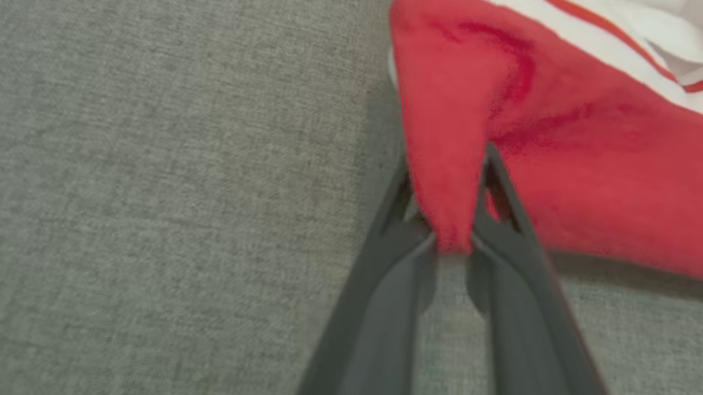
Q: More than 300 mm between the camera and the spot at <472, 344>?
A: No
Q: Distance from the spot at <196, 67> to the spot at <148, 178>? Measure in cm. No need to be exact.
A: As the crow flies, the spot at <148, 178> to the spot at <196, 67> is 3 cm.
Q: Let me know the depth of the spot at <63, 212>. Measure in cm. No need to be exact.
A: Measured from the camera, the spot at <63, 212> is 12 cm away.
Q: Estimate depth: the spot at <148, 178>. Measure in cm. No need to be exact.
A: The spot at <148, 178> sits 13 cm from the camera.
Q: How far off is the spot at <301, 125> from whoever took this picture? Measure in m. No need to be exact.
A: The distance from the camera to the spot at <301, 125> is 0.14 m.
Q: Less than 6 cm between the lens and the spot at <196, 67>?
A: No
